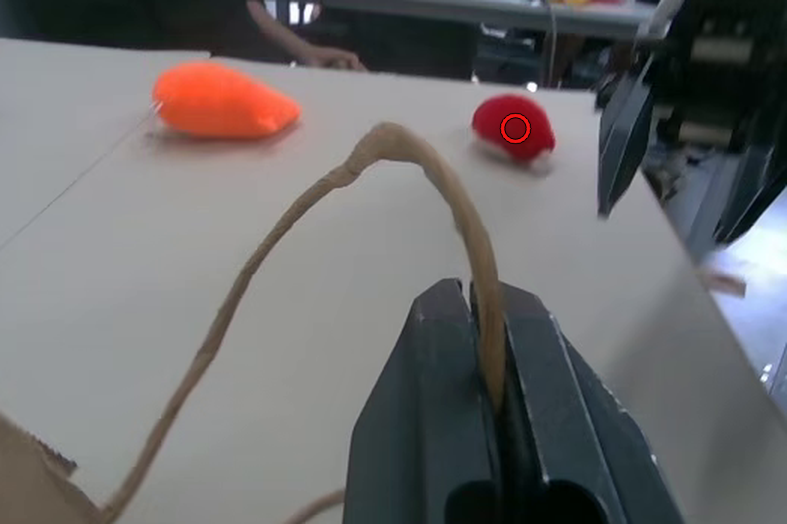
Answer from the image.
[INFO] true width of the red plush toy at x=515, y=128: 0.068 metres
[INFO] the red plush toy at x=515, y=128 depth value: 0.477 metres
